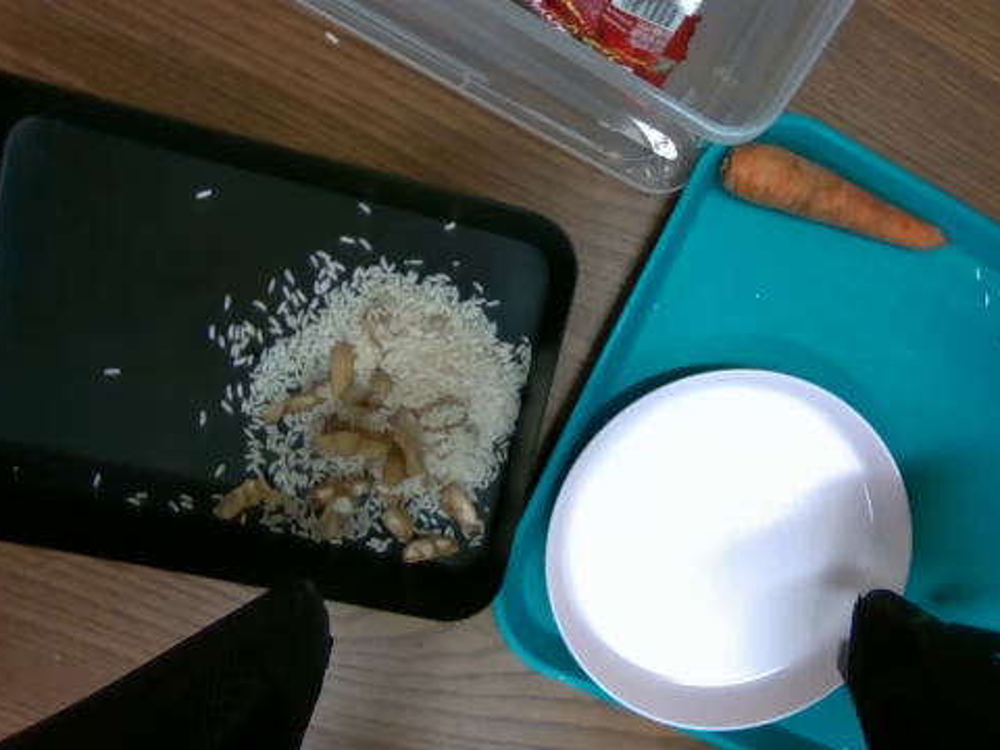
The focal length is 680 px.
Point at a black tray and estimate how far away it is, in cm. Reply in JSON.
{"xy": [69, 228], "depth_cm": 30.2}
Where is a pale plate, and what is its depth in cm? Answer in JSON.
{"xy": [730, 513], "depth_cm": 34.8}
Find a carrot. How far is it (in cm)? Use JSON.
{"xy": [771, 178], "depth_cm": 30.8}
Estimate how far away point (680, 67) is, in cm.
31.7
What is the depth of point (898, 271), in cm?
34.8
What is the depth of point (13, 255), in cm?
30.1
